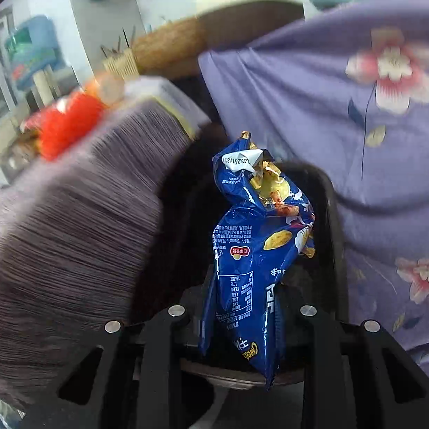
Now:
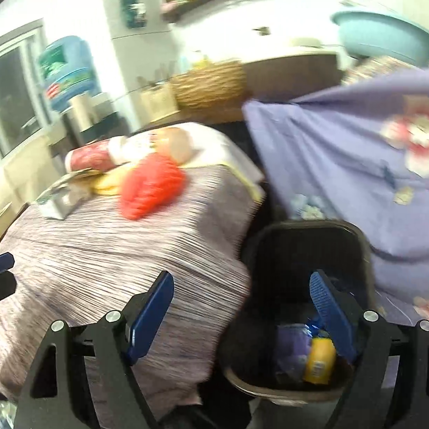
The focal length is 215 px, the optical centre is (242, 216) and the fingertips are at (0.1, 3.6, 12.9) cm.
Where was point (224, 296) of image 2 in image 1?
[124, 233]
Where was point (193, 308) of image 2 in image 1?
[86, 248]
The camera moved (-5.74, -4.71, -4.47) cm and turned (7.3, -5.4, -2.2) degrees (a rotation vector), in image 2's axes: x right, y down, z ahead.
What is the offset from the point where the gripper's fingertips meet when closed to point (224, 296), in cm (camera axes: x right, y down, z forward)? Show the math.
Match in image 1: (124, 233)
Lens distortion: too large to triangulate
Depth ≈ 19.3 cm
Right of the camera ≈ -1.7 cm
Down from the camera ≈ 7.6 cm
From the fingertips = (right, down, depth) - fingertips = (-1.7, 7.6, 19.3) - (0.1, 3.6, 12.9) = (-1.8, 4.0, 6.4) cm
If I closed now, would that point be between the fingertips? no
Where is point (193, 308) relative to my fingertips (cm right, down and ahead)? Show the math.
Match in image 1: (86, 248)
Lens distortion: too large to triangulate
Depth ≈ 17.6 cm
Right of the camera ≈ -4.4 cm
Down from the camera ≈ 8.3 cm
From the fingertips = (right, down, depth) - fingertips = (-4.4, 8.3, 17.6) - (0.1, 3.6, 12.9) = (-4.5, 4.7, 4.7) cm
If I closed now, would that point be between the fingertips? no
